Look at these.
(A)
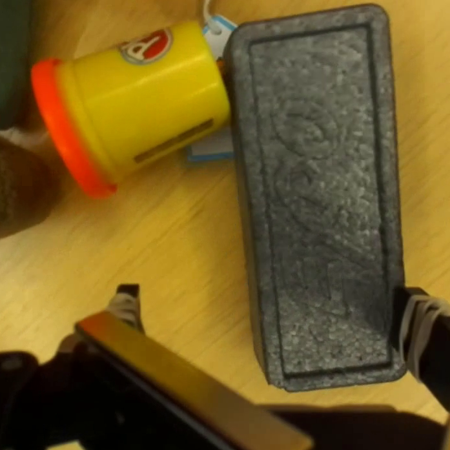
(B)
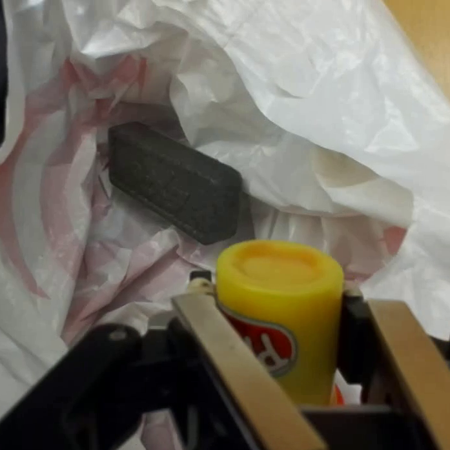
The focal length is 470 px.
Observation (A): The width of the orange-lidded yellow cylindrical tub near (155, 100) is 3.8 centimeters.
